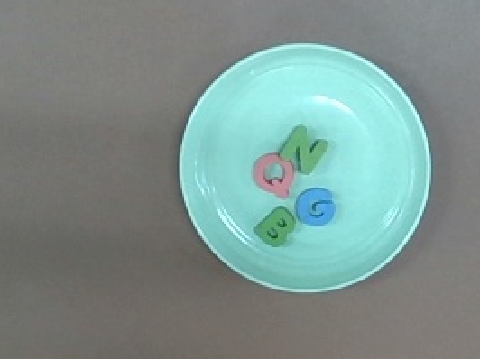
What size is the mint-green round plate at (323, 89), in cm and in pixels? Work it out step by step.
Physical size ≈ 19.7 cm
Edge pixels: (181, 167), (430, 167)
Size in pixels = 430 - 181 = 249 px
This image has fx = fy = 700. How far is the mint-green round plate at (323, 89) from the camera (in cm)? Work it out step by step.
Depth = focal length * physical size / size in pixels = 700 * 19.7 / 249 = 55.4 cm
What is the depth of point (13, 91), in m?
0.566
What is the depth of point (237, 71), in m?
0.533
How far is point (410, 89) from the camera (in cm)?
55.6
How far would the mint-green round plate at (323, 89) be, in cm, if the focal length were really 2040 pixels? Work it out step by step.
Depth = focal length * physical size / size in pixels = 2040 * 19.7 / 249 = 161.4 cm
